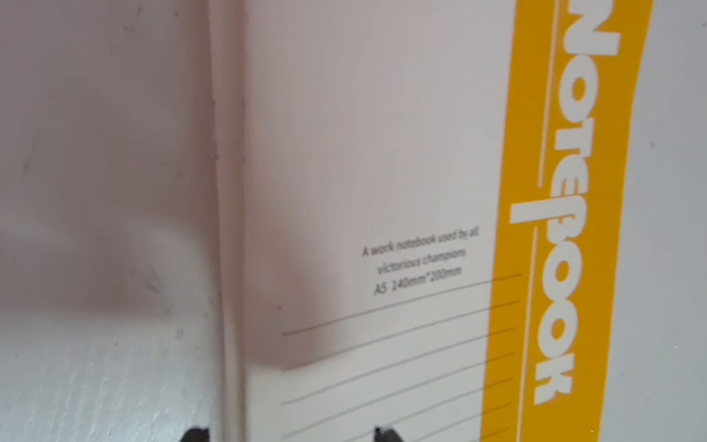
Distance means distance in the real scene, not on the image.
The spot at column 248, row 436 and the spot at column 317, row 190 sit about 6.3 cm from each other.
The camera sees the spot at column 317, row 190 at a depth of 11.7 cm.
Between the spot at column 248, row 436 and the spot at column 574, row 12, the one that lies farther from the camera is the spot at column 574, row 12.
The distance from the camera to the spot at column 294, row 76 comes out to 10.8 cm.
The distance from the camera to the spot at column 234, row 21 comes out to 10.5 cm.
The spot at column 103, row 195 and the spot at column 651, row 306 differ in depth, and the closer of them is the spot at column 103, row 195.
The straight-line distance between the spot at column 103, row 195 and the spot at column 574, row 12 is 14.2 cm.
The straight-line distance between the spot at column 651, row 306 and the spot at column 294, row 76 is 17.1 cm.
